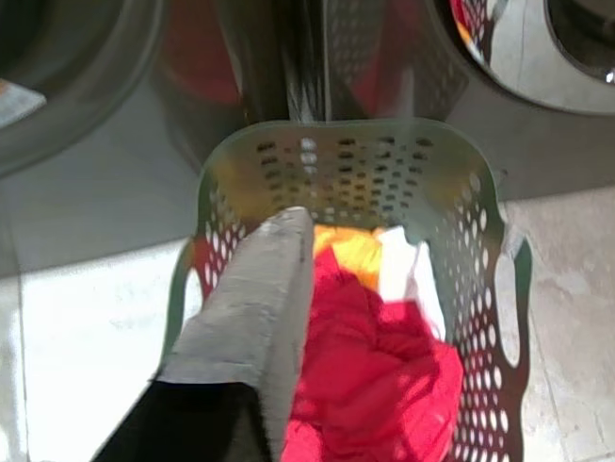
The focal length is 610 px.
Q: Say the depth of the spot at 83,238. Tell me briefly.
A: Somewhere near 807 mm.
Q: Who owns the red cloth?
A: Can't tell from the photo.
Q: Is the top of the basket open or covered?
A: Open.
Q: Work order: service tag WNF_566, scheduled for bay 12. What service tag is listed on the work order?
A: The service tag is WNF_566.
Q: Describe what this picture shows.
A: A gripper reaches over a green perforated basket holding red, orange and white fabric, in front of shiny dark grey machines with round doors.
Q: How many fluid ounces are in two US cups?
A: 16 fluid ounces.
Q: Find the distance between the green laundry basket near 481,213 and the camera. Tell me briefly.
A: It's 611 mm away.
